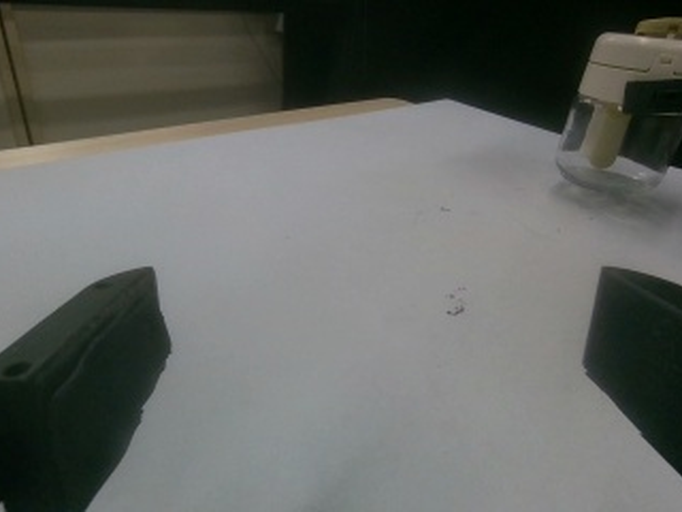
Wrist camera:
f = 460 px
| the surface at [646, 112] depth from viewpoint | 0.34 m |
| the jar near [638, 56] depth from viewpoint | 0.35 m |
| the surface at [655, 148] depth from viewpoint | 0.37 m |
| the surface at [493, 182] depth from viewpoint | 0.43 m |
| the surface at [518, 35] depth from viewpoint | 0.78 m |
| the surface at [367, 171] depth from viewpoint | 0.42 m |
